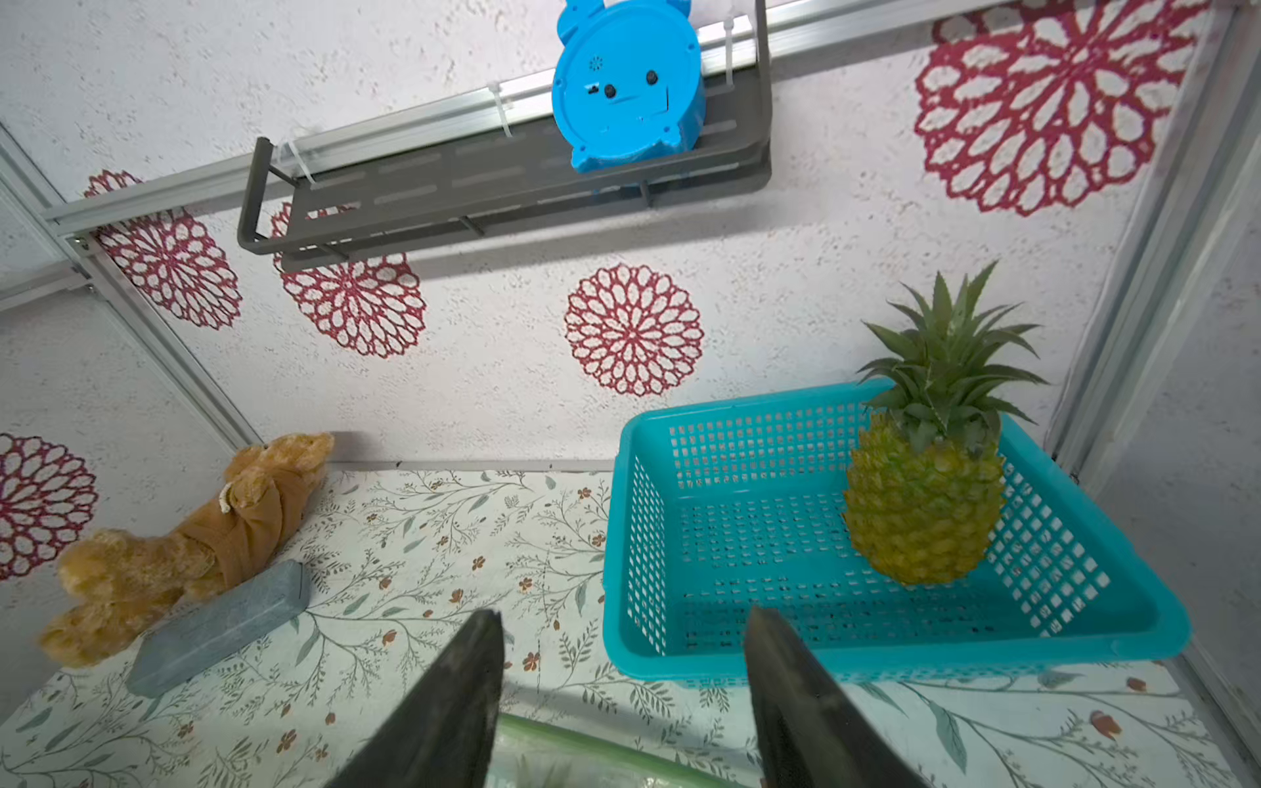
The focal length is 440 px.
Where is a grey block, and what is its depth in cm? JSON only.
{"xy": [234, 619], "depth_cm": 50.1}
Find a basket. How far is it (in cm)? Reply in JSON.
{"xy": [729, 534], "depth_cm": 48.5}
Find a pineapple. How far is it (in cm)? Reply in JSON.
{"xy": [926, 471], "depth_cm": 33.2}
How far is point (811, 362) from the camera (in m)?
0.51
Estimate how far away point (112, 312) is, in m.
0.65
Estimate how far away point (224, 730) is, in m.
0.44
